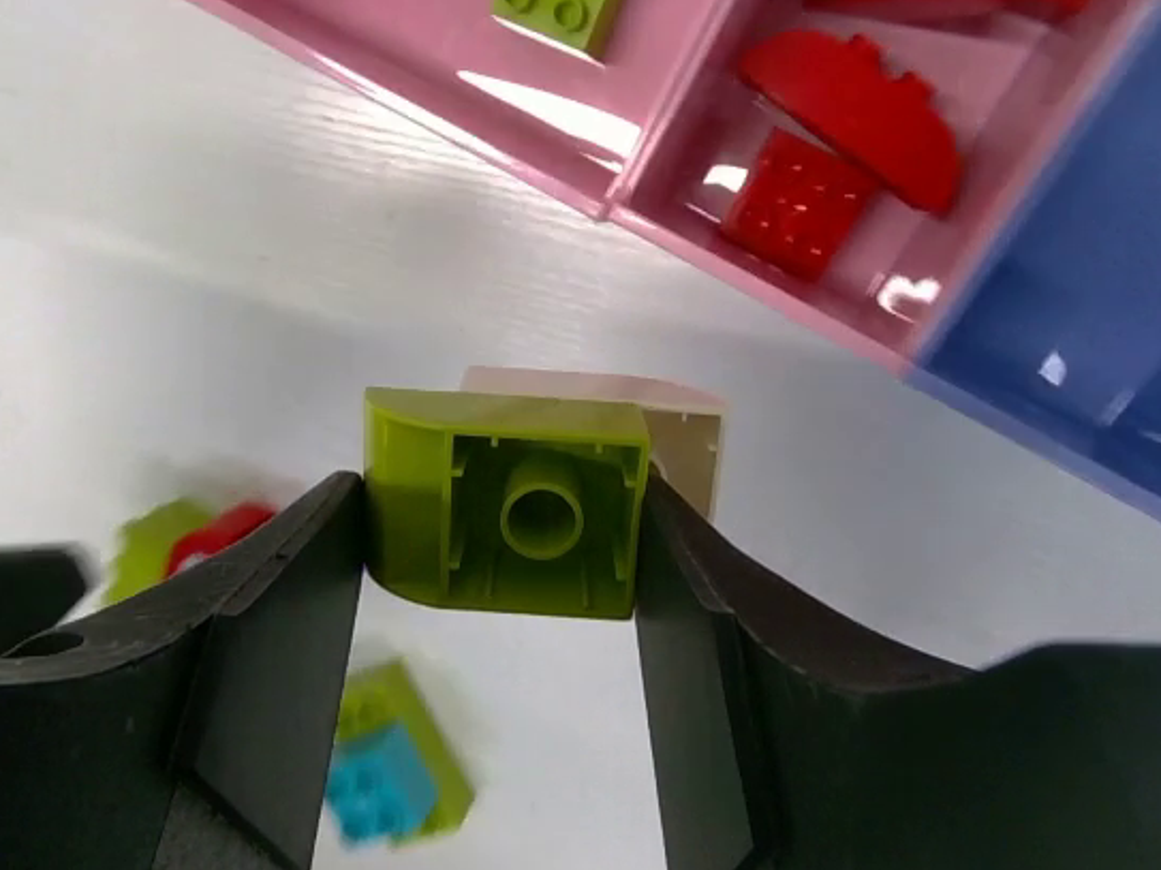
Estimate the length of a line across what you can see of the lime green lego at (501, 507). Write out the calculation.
Actual size ≈ 3.5 cm
Edge pixels: (495, 611), (509, 395)
Size in pixels = sqrt((509 - 495)^2 + (611 - 395)^2) = 216 px
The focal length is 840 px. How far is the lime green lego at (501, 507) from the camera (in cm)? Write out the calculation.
Distance from the camera = focal length * actual size / size in pixels = 840 * 3.5 / 216 = 13.6 cm
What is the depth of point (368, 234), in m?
0.288
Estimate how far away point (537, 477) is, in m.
0.130
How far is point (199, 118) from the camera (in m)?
0.296
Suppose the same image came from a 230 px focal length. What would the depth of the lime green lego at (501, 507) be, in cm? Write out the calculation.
Distance from the camera = focal length * actual size / size in pixels = 230 * 3.5 / 216 = 3.7 cm
